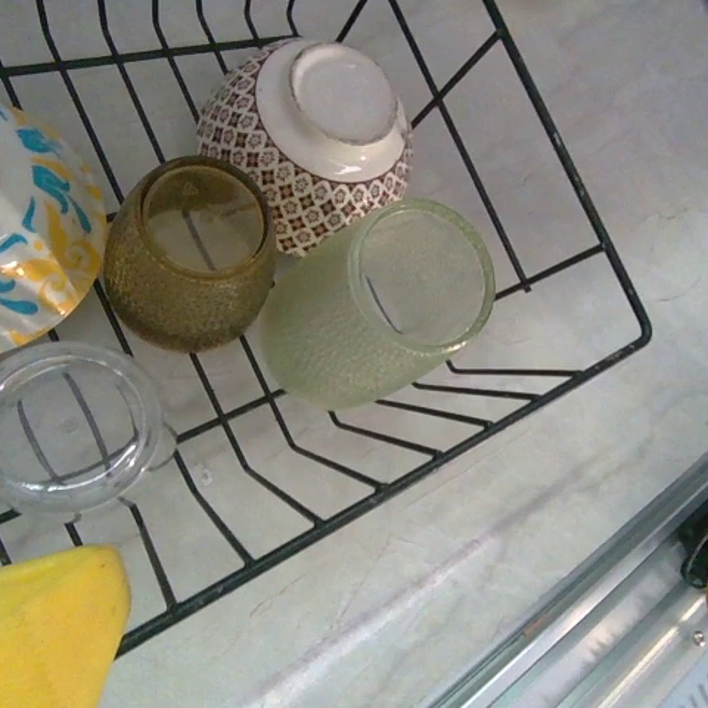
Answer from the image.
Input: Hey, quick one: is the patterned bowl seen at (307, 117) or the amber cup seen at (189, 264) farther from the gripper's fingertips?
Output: patterned bowl
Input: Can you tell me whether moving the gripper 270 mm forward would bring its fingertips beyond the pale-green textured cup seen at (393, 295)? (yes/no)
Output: yes
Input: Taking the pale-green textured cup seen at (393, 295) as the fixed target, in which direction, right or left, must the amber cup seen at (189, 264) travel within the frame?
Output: right
